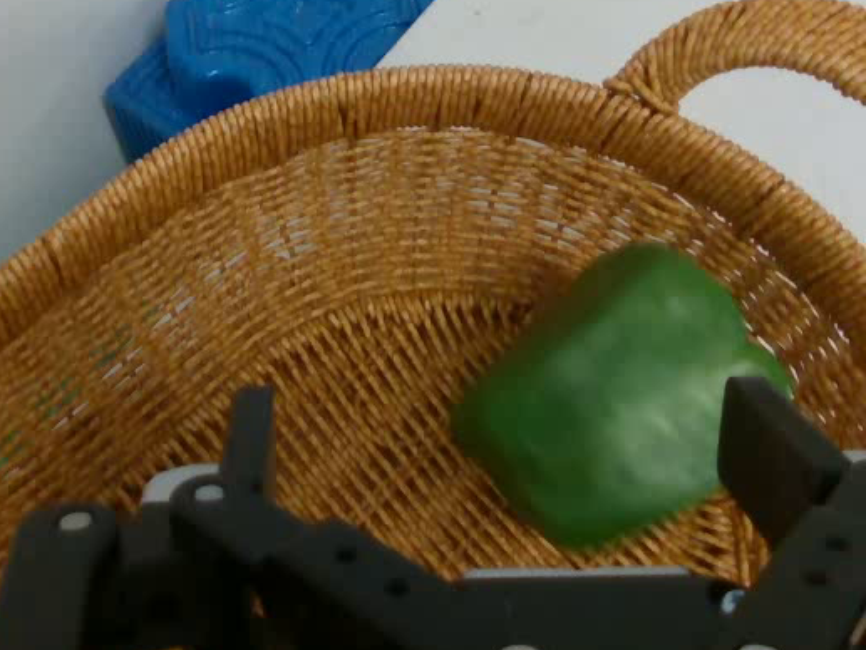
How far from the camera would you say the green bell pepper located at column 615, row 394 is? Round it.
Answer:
approximately 10 in
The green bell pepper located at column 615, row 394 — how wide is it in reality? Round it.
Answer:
approximately 3 in
